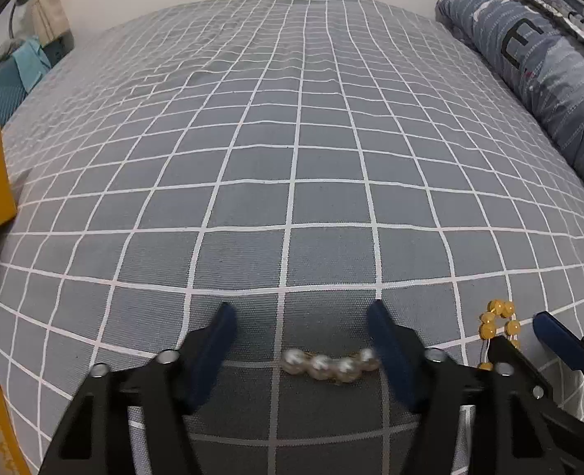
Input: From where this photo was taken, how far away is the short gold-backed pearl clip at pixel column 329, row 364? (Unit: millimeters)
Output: 99 mm
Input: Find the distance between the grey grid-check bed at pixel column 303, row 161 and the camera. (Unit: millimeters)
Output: 175 mm
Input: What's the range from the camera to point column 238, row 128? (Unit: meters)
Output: 0.199 m
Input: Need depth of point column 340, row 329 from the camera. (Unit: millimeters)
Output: 110 mm
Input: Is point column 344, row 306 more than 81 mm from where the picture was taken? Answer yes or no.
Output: yes
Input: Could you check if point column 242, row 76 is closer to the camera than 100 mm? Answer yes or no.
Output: no
